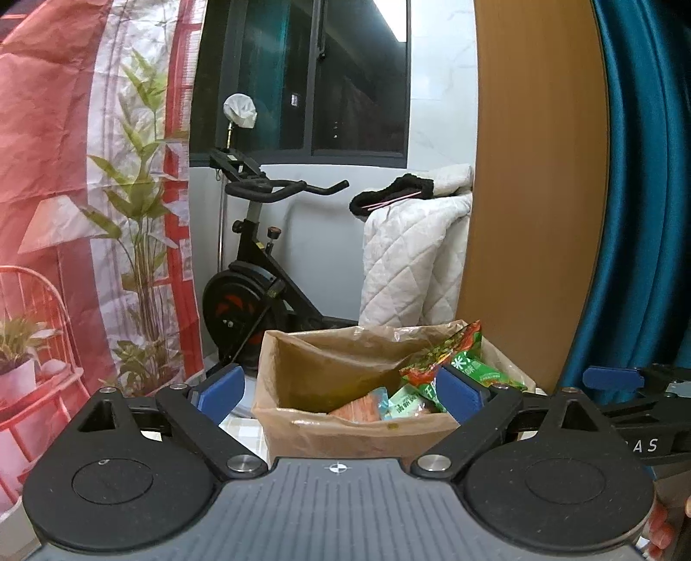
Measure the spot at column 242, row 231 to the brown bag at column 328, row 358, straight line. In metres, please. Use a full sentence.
The estimated distance from the brown bag at column 328, row 358 to the spot at column 242, row 231 is 0.987m.
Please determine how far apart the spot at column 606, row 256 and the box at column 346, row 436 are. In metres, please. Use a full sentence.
Measured in 3D, the distance from the spot at column 606, row 256 to the box at column 346, row 436 is 0.702m.
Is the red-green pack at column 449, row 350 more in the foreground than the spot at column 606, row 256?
Yes.
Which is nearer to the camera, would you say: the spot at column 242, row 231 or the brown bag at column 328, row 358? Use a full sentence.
In the depth comparison of the spot at column 242, row 231 and the brown bag at column 328, row 358, the closer one is the brown bag at column 328, row 358.
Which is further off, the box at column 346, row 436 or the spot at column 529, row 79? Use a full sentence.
Of the pair the box at column 346, row 436 and the spot at column 529, row 79, the one farther out is the spot at column 529, row 79.
